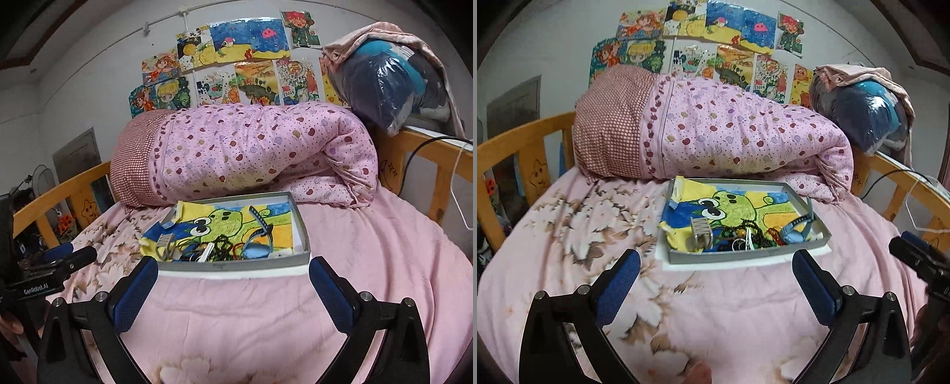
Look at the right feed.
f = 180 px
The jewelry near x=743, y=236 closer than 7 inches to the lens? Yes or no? No
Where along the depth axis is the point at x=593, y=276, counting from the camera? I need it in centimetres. 21.9 centimetres
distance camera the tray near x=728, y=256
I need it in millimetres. 291 millimetres
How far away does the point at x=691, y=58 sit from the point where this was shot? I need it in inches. 33.7 inches
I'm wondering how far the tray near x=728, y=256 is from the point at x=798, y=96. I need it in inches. 52.9 inches
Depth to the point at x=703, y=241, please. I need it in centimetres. 30.2 centimetres
